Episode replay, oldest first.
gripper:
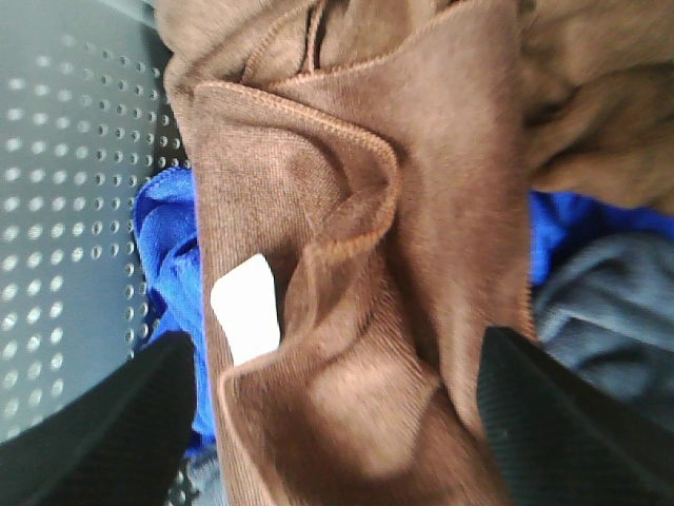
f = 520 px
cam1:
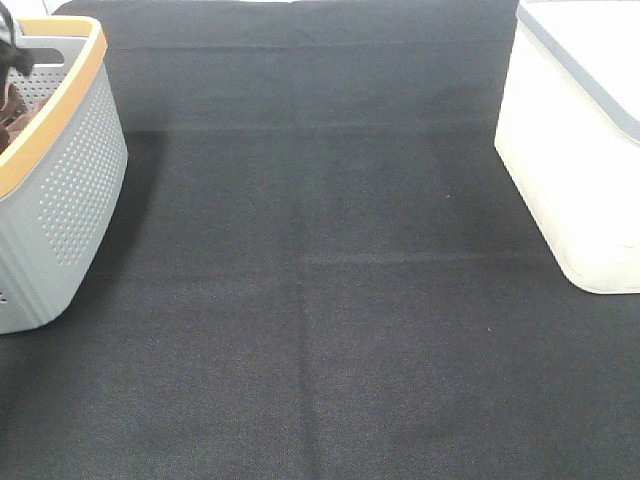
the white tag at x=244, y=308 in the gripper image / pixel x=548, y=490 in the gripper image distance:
4.6in
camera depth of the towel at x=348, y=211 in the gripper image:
7.4in
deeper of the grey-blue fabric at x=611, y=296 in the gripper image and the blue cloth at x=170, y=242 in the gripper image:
the blue cloth
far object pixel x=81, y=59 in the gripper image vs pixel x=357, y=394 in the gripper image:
pixel x=81, y=59 in the gripper image
